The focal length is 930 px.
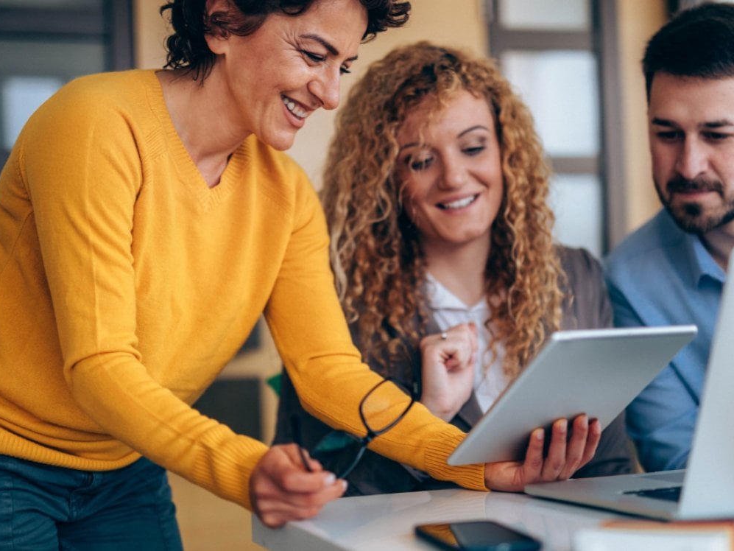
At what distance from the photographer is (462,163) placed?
1.78 meters

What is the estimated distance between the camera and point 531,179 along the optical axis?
6.28 ft

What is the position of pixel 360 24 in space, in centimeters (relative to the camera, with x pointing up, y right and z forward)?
(35, -1, 130)

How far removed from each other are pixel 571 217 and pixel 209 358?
214cm

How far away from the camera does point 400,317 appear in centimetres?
172

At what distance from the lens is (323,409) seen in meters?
1.28

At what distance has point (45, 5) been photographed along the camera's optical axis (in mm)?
2719

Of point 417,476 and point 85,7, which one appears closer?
point 417,476

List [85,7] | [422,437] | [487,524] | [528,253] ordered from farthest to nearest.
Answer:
[85,7] → [528,253] → [422,437] → [487,524]

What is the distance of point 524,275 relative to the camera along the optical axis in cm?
179

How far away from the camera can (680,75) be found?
5.95ft

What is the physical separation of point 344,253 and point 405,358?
10.7 inches

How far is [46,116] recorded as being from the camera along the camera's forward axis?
115 centimetres

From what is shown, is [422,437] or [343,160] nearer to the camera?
[422,437]

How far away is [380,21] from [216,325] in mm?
502

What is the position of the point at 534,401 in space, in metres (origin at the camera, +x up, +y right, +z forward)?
(-0.14, 0.18, 1.00)

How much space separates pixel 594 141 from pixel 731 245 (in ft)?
4.81

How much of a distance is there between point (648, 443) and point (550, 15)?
189 cm

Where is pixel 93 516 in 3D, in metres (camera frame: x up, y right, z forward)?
(-0.35, -0.40, 1.35)

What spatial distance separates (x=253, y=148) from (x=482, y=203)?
56cm

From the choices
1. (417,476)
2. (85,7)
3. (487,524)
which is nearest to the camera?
(487,524)

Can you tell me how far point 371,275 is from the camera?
1777 mm
